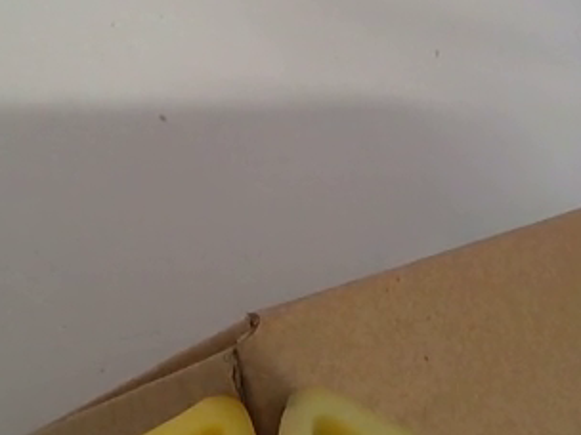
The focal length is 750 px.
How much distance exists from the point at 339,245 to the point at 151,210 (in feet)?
0.248

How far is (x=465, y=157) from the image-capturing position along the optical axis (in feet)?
1.125

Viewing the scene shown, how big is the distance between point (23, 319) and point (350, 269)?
0.119 meters

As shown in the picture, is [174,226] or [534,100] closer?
[174,226]

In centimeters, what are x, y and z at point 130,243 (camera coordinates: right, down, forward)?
(-4.4, 0.7, 20.3)

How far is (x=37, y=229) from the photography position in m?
0.186

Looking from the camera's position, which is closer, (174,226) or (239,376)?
(239,376)

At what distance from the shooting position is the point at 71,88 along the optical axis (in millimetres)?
207

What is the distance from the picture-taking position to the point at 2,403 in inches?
6.52

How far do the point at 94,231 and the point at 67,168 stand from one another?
19 mm

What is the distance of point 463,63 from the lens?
1.234 feet

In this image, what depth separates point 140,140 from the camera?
0.715ft

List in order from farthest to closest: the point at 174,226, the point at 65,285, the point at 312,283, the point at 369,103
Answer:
the point at 369,103 → the point at 312,283 → the point at 174,226 → the point at 65,285

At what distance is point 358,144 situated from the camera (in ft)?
0.955

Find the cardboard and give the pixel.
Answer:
(474, 336)

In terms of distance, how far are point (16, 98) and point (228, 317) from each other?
0.278ft

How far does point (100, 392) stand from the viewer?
18.3 cm

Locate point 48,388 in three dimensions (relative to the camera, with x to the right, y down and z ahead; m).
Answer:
(-0.056, 0.039, 0.174)
